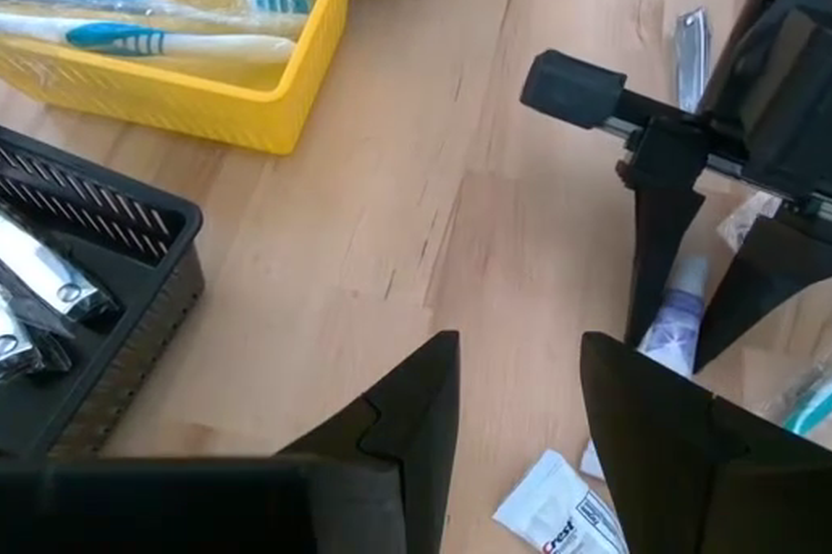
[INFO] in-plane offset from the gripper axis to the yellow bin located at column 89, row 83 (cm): left 16.5 and up 5.4
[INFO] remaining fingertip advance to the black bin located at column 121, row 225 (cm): 9.3
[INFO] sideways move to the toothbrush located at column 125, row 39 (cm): left 14.9
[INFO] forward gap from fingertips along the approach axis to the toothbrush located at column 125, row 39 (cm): 12.6
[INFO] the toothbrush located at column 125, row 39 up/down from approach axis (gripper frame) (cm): up 7.1
